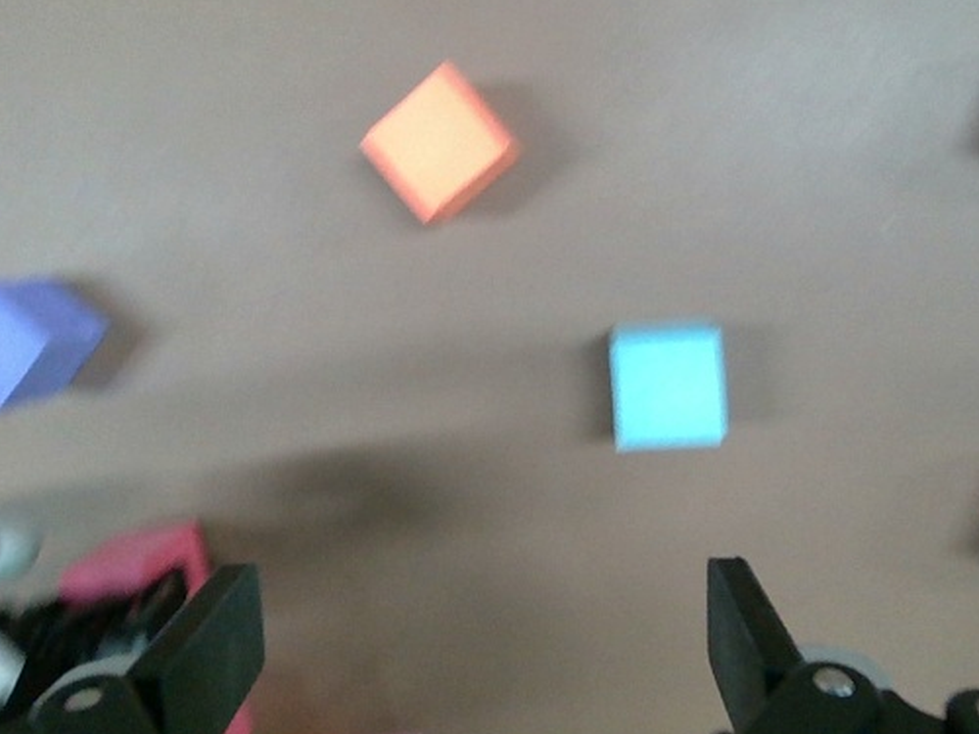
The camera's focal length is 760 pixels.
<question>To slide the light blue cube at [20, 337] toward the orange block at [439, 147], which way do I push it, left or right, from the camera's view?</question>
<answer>right</answer>
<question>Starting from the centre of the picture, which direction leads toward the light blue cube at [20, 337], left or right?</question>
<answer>left</answer>
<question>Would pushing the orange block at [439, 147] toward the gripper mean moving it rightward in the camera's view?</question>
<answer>yes</answer>
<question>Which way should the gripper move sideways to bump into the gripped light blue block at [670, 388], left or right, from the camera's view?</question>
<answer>right</answer>
